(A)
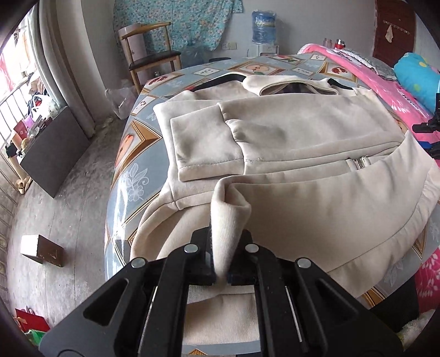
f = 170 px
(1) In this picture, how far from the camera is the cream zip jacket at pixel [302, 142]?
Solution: approximately 185 millimetres
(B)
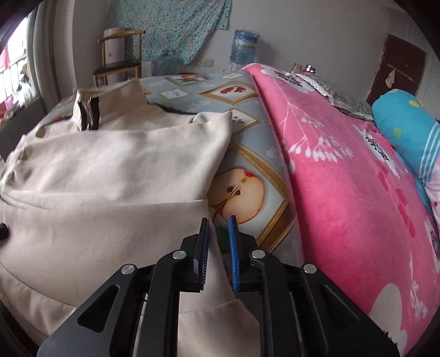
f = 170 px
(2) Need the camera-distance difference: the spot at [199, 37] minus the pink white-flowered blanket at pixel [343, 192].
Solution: approximately 1121 millimetres
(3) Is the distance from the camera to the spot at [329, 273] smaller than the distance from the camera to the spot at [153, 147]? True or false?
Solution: true
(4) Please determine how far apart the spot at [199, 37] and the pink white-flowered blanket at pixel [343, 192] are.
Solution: approximately 1933 millimetres
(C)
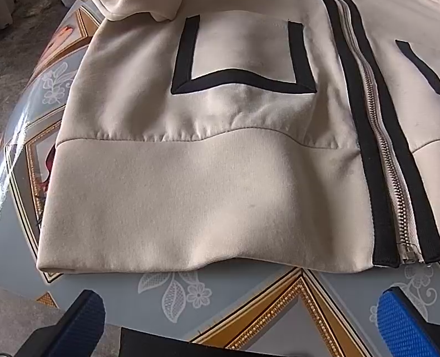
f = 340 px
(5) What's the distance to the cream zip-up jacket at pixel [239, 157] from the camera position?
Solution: approximately 209 millimetres
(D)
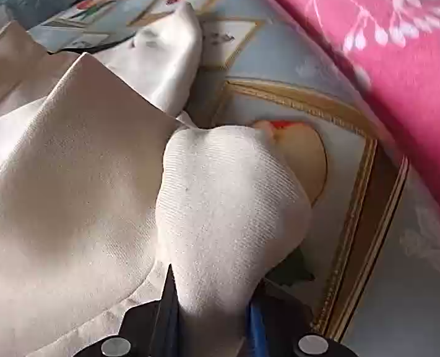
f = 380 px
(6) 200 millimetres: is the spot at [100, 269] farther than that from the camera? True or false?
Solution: false
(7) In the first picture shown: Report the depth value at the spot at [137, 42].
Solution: approximately 1122 millimetres
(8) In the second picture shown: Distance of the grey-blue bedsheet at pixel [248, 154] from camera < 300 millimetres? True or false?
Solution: true
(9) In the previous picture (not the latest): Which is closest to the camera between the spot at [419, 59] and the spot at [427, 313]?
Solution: the spot at [427, 313]
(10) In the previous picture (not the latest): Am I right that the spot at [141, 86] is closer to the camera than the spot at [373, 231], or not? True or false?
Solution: false
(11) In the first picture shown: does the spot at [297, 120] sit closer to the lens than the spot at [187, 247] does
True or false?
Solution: false
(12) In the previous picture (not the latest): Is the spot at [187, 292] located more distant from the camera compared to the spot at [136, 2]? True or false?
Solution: false
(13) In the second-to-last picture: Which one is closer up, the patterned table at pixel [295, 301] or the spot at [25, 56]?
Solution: the patterned table at pixel [295, 301]
